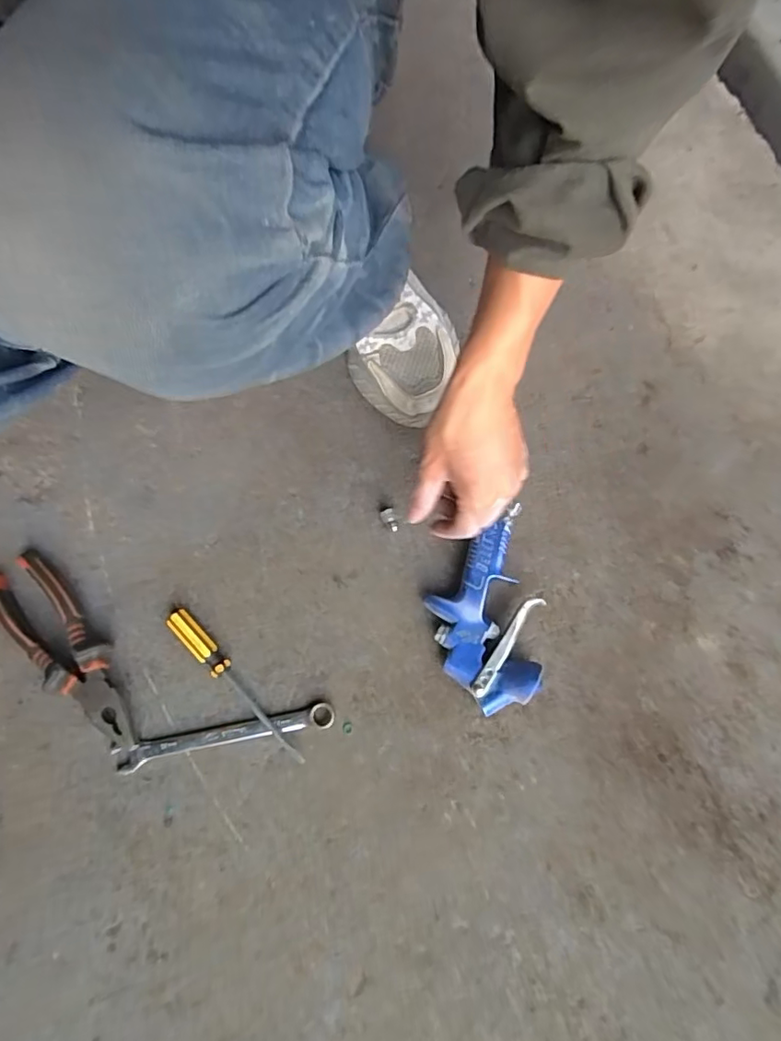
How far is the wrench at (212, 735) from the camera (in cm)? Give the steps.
Opposite edges: (118, 760), (334, 711)
Physical size across the line of sight ~ 18.6 cm
Size in pixels = sqrt((334 - 118)**2 + (760 - 711)**2) = 221 px
Focal length ~ 560 px
Depth = focal length * physical size / size in pixels = 560 * 18.6 / 221 = 47.1 cm
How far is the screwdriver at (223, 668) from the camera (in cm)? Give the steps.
Opposite edges: (171, 611), (301, 762)
Physical size across the line of sight ~ 17.1 cm
Size in pixels = sqrt((301 - 171)**2 + (762 - 611)**2) = 199 px
Depth = focal length * physical size / size in pixels = 560 * 17.1 / 199 = 48.1 cm
